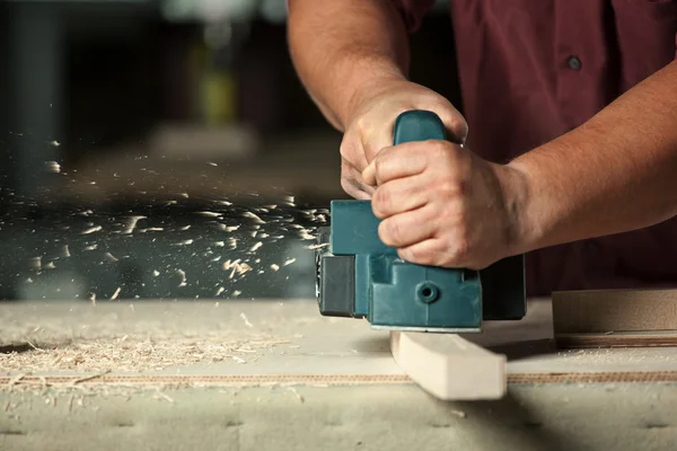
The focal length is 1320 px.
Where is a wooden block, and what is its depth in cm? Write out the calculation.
Location: (449, 365)
Edge pixels: (390, 345), (506, 385)
Apparent size = sqrt((506 - 390)**2 + (385 - 345)**2) = 123 px
Real size ~ 7.3 cm
Depth = focal length * real size / apparent size = 1320 * 7.3 / 123 = 78.3 cm
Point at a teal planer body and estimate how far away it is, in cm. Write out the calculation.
Location: (399, 280)
Edge pixels: (330, 226), (519, 318)
Apparent size = sqrt((519 - 330)**2 + (318 - 226)**2) = 210 px
Real size ~ 15.2 cm
Depth = focal length * real size / apparent size = 1320 * 15.2 / 210 = 95.5 cm
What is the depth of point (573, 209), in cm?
92.9
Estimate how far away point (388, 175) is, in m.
0.908
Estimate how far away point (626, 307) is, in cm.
106.9
